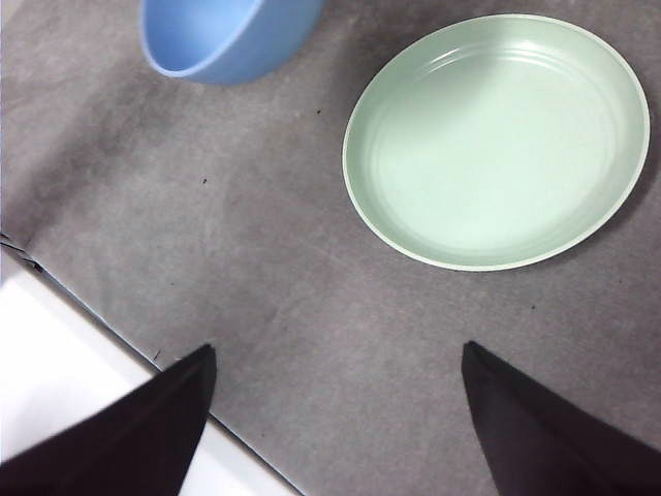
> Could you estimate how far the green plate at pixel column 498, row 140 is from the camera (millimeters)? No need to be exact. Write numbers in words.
Three hundred forty-three millimetres.
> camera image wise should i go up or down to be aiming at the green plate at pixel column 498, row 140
Up.
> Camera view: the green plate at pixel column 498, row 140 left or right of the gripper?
Right.
